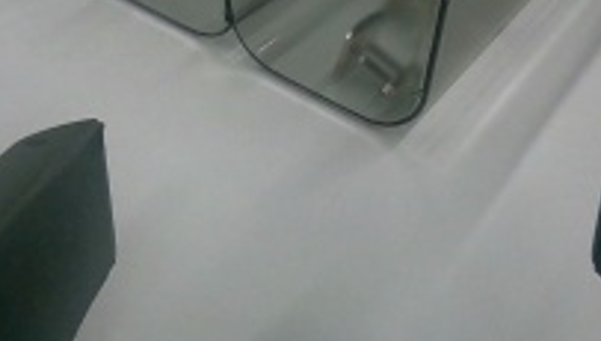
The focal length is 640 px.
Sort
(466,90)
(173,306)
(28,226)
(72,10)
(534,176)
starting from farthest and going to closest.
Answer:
(72,10)
(466,90)
(534,176)
(173,306)
(28,226)

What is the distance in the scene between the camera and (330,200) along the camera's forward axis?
0.495 ft

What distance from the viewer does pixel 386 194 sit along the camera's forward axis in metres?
0.152

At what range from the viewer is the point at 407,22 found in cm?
13.6

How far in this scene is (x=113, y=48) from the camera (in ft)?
0.619

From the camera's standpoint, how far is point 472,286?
5.32 inches

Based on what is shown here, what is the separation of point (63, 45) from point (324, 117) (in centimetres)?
8.2

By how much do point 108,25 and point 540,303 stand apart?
0.146 meters

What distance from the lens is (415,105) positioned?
15.3 centimetres

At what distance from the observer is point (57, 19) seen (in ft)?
0.653

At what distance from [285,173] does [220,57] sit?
48mm

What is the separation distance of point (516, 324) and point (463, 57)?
0.072m

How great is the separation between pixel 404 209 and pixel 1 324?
3.92 inches

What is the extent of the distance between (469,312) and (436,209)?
0.028 metres

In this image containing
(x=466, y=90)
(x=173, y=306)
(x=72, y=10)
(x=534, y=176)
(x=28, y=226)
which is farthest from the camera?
(x=72, y=10)

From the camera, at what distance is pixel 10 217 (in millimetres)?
69

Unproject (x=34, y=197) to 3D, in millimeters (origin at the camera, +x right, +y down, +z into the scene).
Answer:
(-31, 3, 74)

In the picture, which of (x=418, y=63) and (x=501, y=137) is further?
(x=501, y=137)

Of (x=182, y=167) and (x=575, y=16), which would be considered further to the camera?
(x=575, y=16)

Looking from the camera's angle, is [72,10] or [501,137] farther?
[72,10]

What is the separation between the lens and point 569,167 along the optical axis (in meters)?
0.159

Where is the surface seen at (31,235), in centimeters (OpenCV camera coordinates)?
(-3.1, 0.7, 7.3)

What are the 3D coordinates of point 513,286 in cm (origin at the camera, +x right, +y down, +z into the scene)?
(4.5, 2.4, 13.5)
